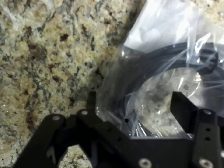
Find out if the spot at column 35, row 24 is farther than 0.08m from the camera
Write 1 for yes and 0 for no.
=> 1
Estimate depth: the spot at column 94, row 156. Reply in plain English.
=> The camera sees the spot at column 94, row 156 at a depth of 0.104m.
What's the camera's distance to the spot at column 46, row 112? Reply in plain English.
=> The depth of the spot at column 46, row 112 is 0.181m.
From where this photo was taken, how far away is the granite bench at column 23, row 70? Reply in plain English.
=> The depth of the granite bench at column 23, row 70 is 0.164m.
delta depth the spot at column 4, row 105 vs the spot at column 83, row 31? Reply in plain English.
=> The depth of the spot at column 4, row 105 minus the depth of the spot at column 83, row 31 comes out to 0.024m.
What's the z-distance of the spot at column 100, row 31 from the camera? Reply in plain English.
=> The camera is separated from the spot at column 100, row 31 by 0.153m.
